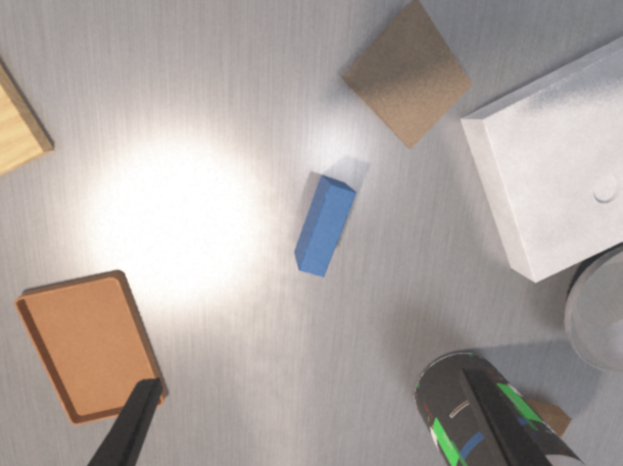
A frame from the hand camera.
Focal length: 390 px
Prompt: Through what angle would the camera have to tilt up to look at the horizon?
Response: Around 72 deg

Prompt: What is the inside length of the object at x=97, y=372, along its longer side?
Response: Around 109 mm

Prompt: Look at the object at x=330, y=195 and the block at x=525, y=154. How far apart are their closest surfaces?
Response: Around 90 mm

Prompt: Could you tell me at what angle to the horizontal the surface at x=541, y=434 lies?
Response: Around 90 deg

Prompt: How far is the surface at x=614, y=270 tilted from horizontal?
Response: Around 0 deg

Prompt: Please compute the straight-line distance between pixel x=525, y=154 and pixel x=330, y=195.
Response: Around 129 mm

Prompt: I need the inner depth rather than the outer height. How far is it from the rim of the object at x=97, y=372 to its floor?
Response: Around 9 mm

